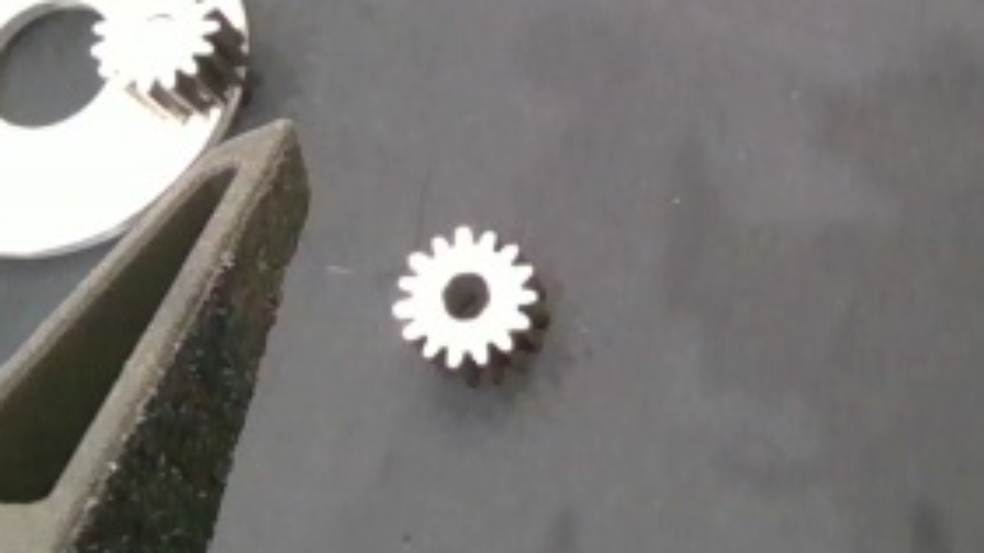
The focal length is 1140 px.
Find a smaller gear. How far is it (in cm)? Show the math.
Location: (470, 309)
Endpoints: (430, 250), (510, 362)
Size in the image = sqrt((510 - 430)^2 + (362 - 250)^2) = 138 px
Actual size: about 4.2 cm
Depth = focal length * actual size / size in the image = 1140 * 4.2 / 138 = 34.7 cm
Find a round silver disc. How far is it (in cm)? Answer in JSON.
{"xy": [12, 190], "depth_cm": 38.1}
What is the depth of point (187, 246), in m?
0.104
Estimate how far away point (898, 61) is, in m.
0.377
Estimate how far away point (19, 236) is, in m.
0.376
